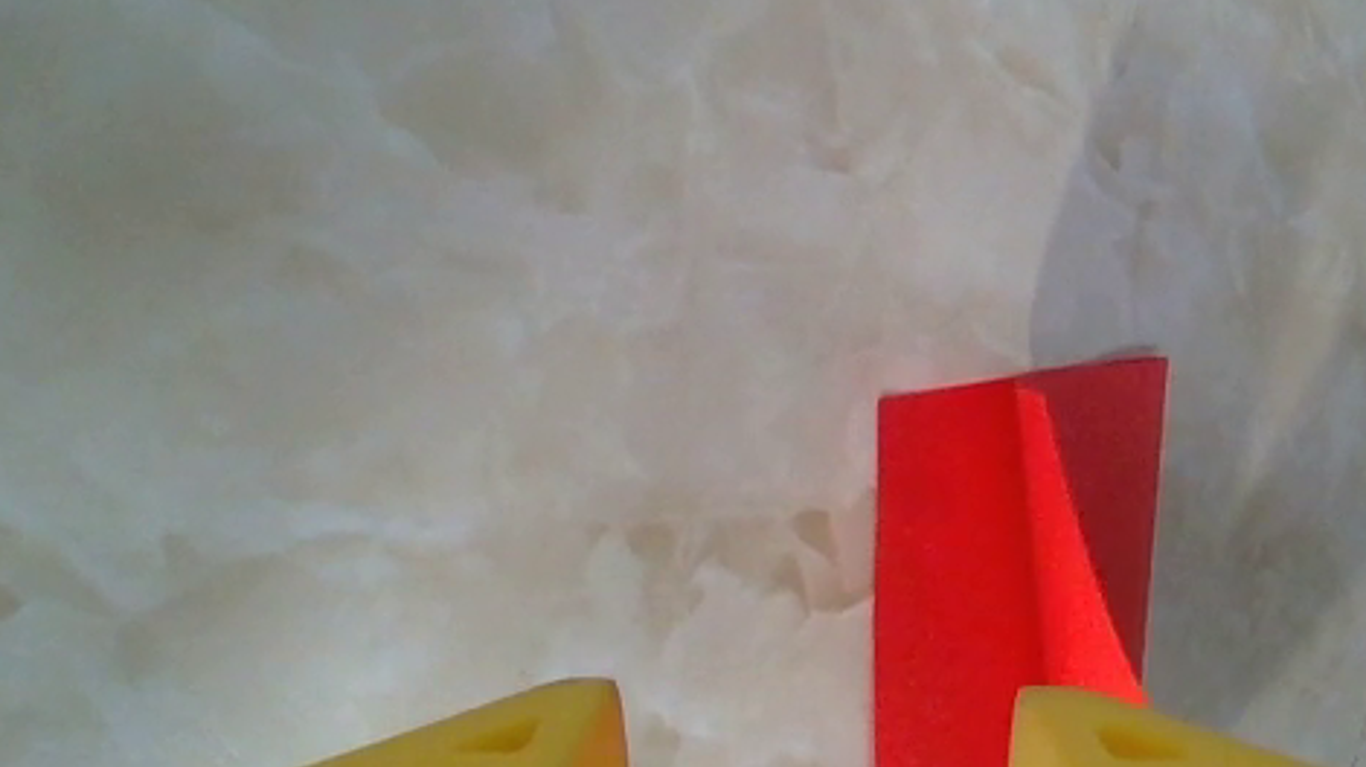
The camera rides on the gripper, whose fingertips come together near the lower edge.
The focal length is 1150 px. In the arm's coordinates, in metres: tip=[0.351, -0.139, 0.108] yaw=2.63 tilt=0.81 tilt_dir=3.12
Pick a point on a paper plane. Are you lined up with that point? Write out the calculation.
Paper plane: at (977, 602)
Where the gripper would land if lowered straight down: (369, 510)
Offset right in the picture ~ 0.132 m
Offset up in the picture ~ -0.045 m
Picture right, in the arm's axes = (cos(yaw), sin(yaw)) = (cos(2.63), sin(2.63)) = (-0.872, 0.490)
Picture up, in the arm's axes = (-sin(yaw), cos(yaw)) = (-0.490, -0.872)
Move = offset right * picture right + offset up * picture up = 0.132 * (-0.872, 0.490) + (-0.045) * (-0.490, -0.872) = (-0.093, 0.104) m
New position = tip + move = (0.351, -0.139) + (-0.093, 0.104) = (0.258, -0.035) m
Length of the move = sqrt((-0.093)**2 + 0.104**2) = 0.140 m
Lined up (within 0.02 m)? 0.140 >= 0.02, so no
